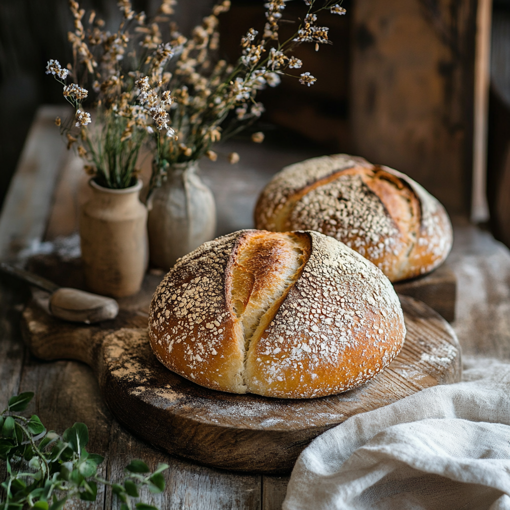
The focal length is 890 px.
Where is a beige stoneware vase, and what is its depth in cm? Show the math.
Location: (114, 240)
Endpoints: (113, 189), (115, 296)
Size in the image = sqrt((115 - 113)^2 + (296 - 189)^2) = 107 px
Physical size ≈ 10.9 cm
Depth = focal length * physical size / size in the image = 890 * 10.9 / 107 = 90.7 cm
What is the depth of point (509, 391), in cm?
77.8
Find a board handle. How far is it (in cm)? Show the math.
Location: (59, 337)
Endpoints: (21, 323), (97, 350)
Size in the image = sqrt((97 - 21)^2 + (350 - 323)^2) = 81 px
Physical size ≈ 7.9 cm
Depth = focal length * physical size / size in the image = 890 * 7.9 / 81 = 86.8 cm
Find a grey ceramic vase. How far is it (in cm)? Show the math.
Location: (180, 215)
Endpoints: (165, 269), (194, 161)
Size in the image = sqrt((194 - 165)^2 + (269 - 161)^2) = 112 px
Physical size ≈ 12.1 cm
Depth = focal length * physical size / size in the image = 890 * 12.1 / 112 = 96.2 cm
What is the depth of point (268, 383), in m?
0.748
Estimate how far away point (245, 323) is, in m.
0.769
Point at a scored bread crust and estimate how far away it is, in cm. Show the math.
Location: (290, 327)
Endpoints: (151, 316), (402, 319)
Size in the image = sqrt((402 - 151)^2 + (319 - 316)^2) = 251 px
Physical size ≈ 21.6 cm
Depth = focal length * physical size / size in the image = 890 * 21.6 / 251 = 76.6 cm
